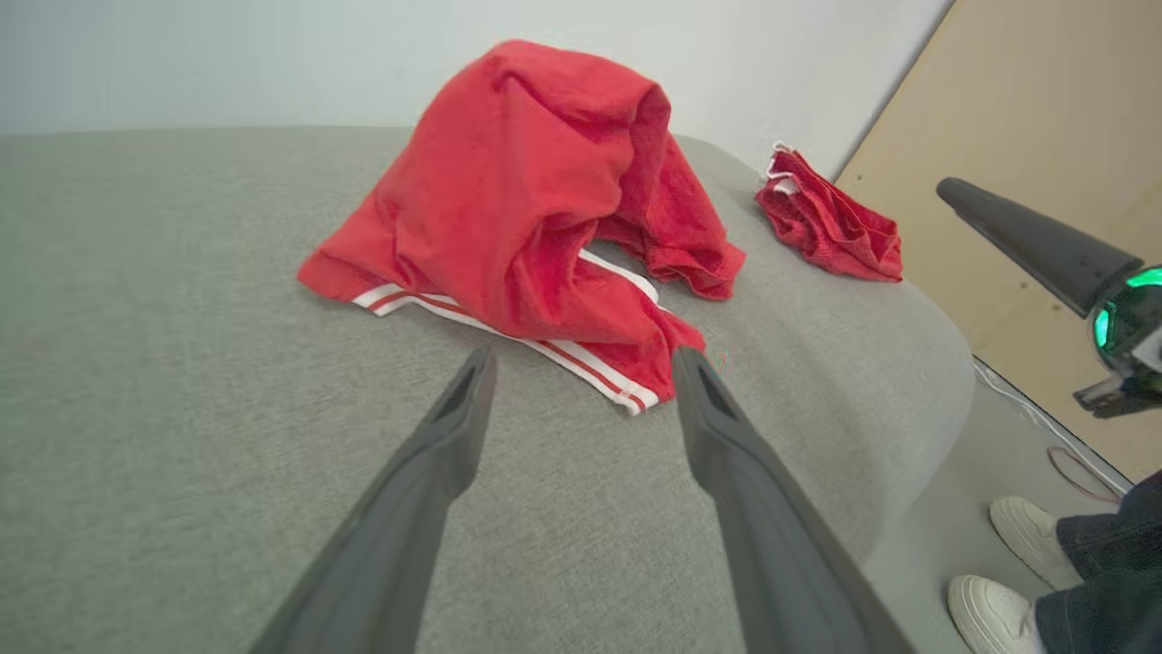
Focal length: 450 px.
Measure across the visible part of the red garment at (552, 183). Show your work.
Physical span ≈ 14.0 cm
Endpoints: (496, 331), (601, 58)
Apparent span = sqrt((601 - 496)^2 + (331 - 58)^2) = 292 px
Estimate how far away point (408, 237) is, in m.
0.20
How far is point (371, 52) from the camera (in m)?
0.47
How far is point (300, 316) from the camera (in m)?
0.20
